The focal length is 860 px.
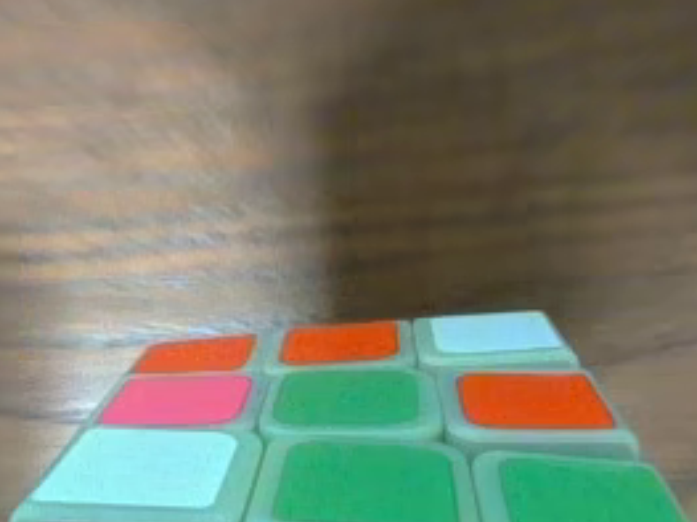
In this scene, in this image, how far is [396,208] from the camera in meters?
0.18

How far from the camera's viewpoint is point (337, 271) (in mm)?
178

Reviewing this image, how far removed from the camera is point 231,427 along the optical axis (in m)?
0.09

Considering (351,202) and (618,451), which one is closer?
(618,451)

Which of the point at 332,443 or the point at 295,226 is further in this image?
the point at 295,226

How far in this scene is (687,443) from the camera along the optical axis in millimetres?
179

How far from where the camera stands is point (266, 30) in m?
0.17

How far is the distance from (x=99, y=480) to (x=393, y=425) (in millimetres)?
30

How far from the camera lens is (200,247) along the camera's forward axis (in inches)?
7.05

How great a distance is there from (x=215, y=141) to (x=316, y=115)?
0.02 metres

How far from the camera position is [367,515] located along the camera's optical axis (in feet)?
0.24

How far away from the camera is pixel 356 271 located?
0.585ft

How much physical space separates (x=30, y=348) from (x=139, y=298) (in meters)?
0.03

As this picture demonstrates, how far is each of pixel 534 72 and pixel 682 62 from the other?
0.03 metres

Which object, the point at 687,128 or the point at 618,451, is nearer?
the point at 618,451

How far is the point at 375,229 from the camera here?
17.7cm

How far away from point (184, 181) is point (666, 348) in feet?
0.34

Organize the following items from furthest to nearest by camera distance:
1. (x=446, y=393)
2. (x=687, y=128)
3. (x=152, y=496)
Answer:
(x=687, y=128)
(x=446, y=393)
(x=152, y=496)

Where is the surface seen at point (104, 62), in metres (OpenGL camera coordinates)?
(-0.049, 0.040, -0.176)

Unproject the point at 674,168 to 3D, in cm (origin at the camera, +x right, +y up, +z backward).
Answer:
(6.5, 1.8, -17.4)

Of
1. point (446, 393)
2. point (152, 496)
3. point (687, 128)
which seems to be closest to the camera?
point (152, 496)

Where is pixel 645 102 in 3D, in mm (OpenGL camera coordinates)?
(59, 31, -173)

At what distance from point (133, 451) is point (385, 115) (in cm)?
10.8
